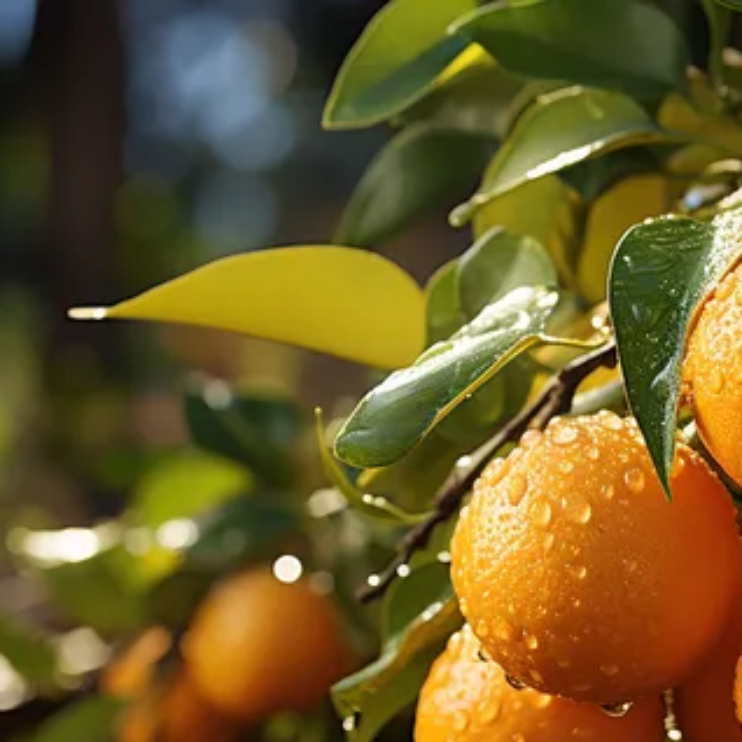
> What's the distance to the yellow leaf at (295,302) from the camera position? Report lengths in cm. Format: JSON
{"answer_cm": 57}
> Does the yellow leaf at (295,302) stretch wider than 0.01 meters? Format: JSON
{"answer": true}
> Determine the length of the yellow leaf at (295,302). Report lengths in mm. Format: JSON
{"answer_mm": 94}
